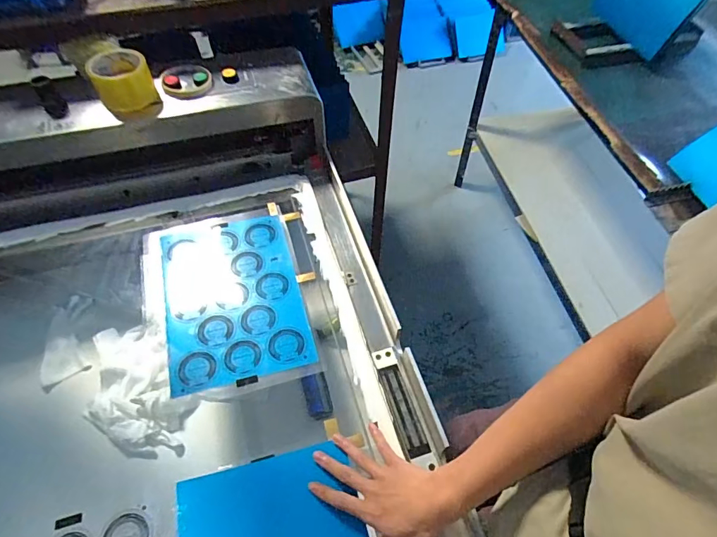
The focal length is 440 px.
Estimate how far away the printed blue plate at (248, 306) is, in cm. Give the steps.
Endpoints: (205, 222), (239, 385)
Actual span: about 26.5 cm
Span in the image = sqrt((239 - 205)^2 + (385 - 222)^2) = 167 px
Distance from the camera = focal length * actual span / span in the image = 440 * 26.5 / 167 = 69.8 cm
